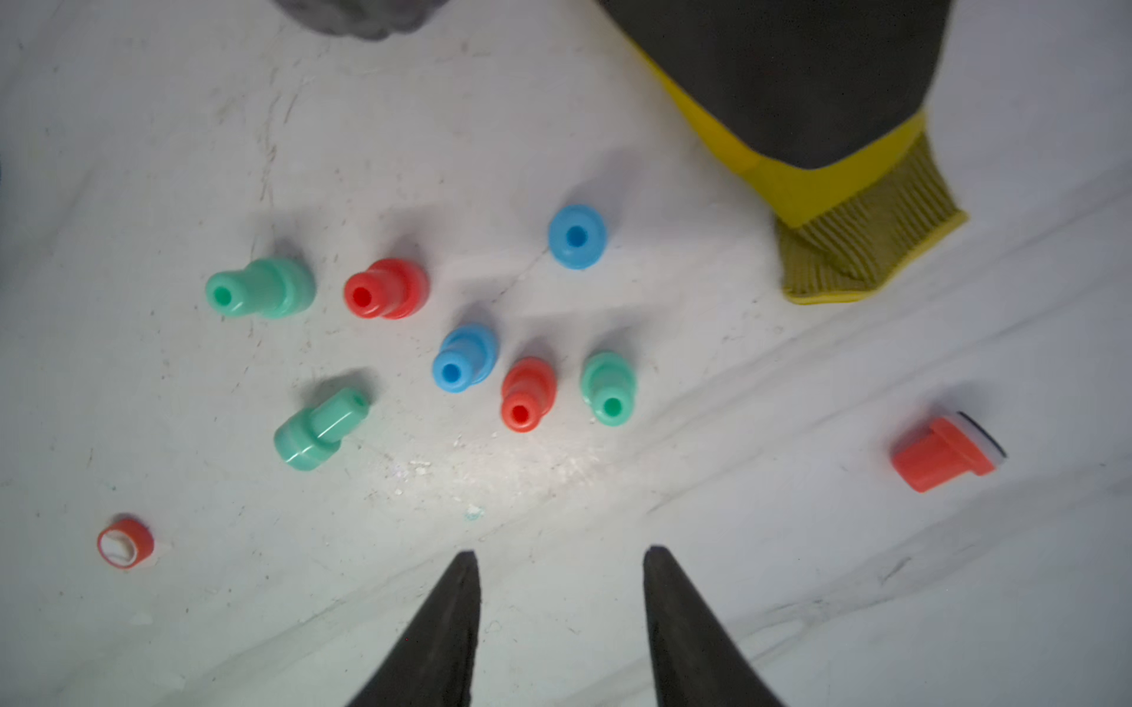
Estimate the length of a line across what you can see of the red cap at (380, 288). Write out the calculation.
Real size ≈ 3.7 cm
Edge pixels: (344, 288), (428, 288)
Apparent size = 428 - 344 = 84 px
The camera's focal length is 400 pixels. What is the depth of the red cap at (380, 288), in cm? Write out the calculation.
Depth = focal length · real size / apparent size = 400 · 3.7 / 84 = 17.6 cm
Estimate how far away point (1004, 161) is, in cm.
17.0
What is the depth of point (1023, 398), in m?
0.192
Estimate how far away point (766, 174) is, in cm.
16.2
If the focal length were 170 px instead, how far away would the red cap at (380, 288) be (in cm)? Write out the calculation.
Depth = focal length · real size / apparent size = 170 · 3.7 / 84 = 7.5 cm
